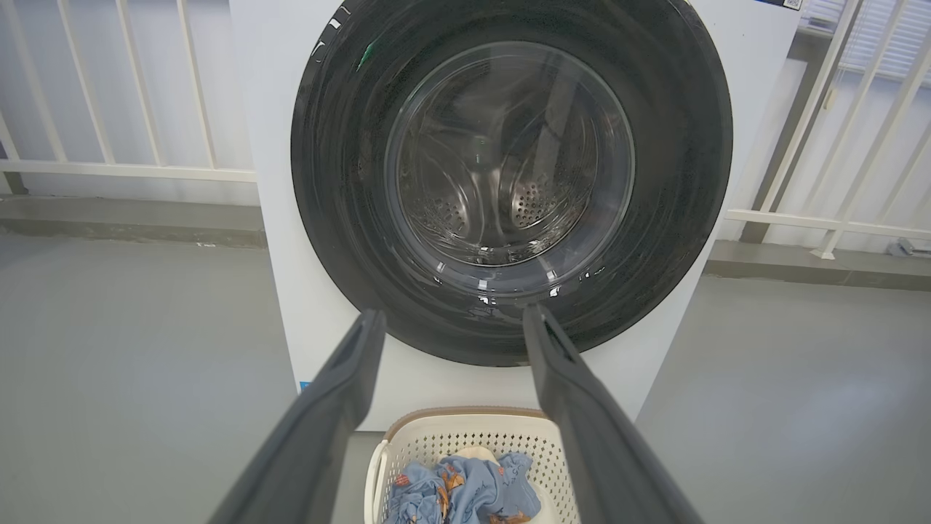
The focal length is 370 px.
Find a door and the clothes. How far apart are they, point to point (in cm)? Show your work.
Door: at (342, 182), depth ≈ 38.9 cm
Clothes: at (465, 495), depth ≈ 41.8 cm
Offset in the image plane ≈ 38.1 cm
Depth offset = 41.8 - 38.9 = 2.9 cm
Straight-line distance = √(offset in the image plane² + depth offset²) = √(38.1² + 2.9²) = 38.2 cm
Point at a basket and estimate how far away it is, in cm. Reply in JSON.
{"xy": [465, 437], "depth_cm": 52.3}
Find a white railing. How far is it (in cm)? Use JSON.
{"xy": [108, 171], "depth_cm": 105.7}
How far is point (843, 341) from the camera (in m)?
0.934
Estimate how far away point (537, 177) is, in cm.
45.3
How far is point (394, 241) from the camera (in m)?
0.439
